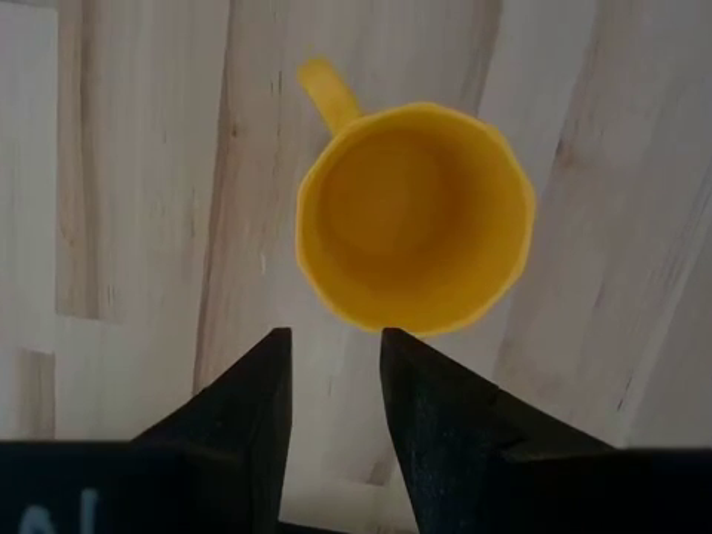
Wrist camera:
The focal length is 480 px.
<question>Depth-wise, which is further back, the yellow handle or the yellow-orange mug?</question>
<answer>The yellow-orange mug is further.</answer>
<question>How wide should I open the fingers to get around the yellow handle?</question>
<answer>Approximately 1.3 cm.</answer>
